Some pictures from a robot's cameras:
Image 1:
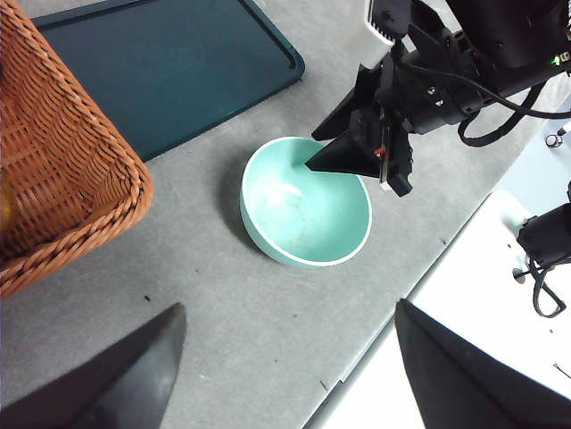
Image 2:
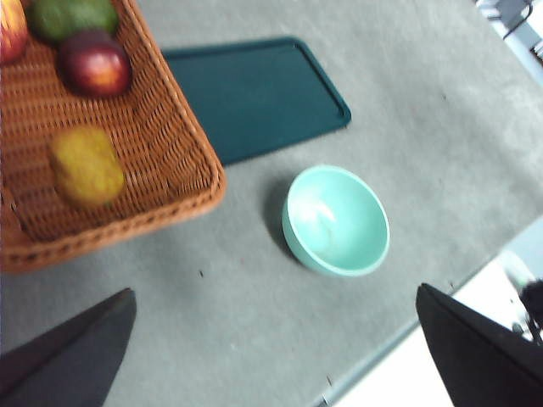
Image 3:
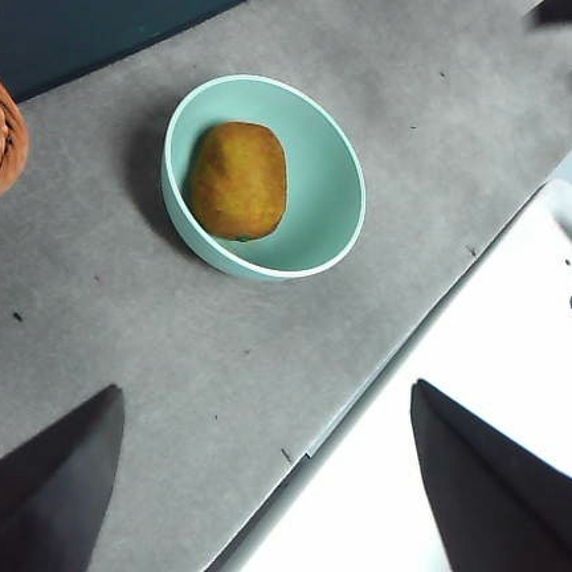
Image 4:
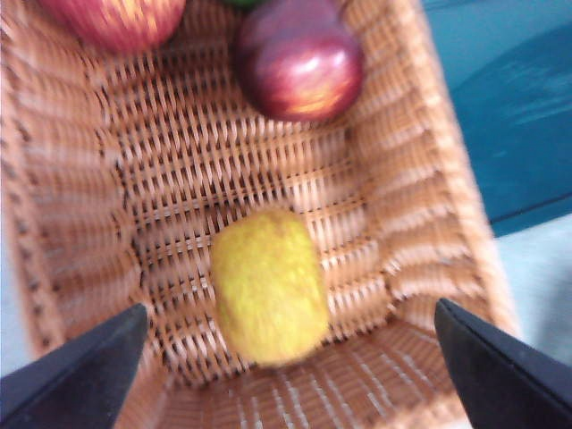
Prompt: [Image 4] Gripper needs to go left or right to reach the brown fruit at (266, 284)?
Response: left

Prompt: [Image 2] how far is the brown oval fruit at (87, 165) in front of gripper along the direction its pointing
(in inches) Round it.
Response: 8

